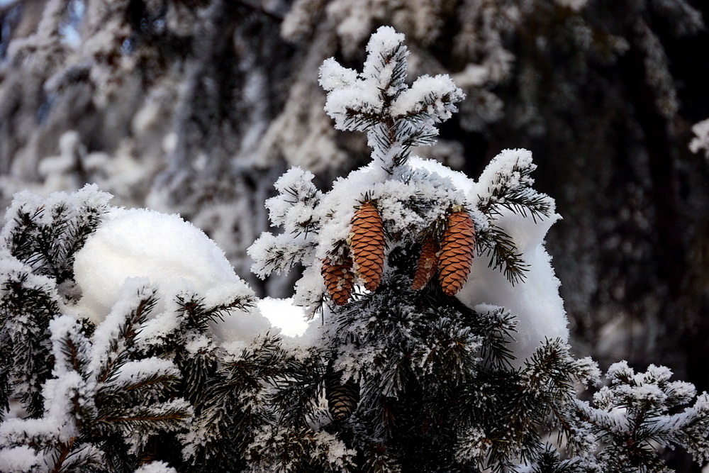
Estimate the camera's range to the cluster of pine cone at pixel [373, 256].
Somewhere near 26.7 inches.

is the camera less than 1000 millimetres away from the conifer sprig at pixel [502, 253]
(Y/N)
Y

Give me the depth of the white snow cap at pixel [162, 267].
About 31.3 inches.

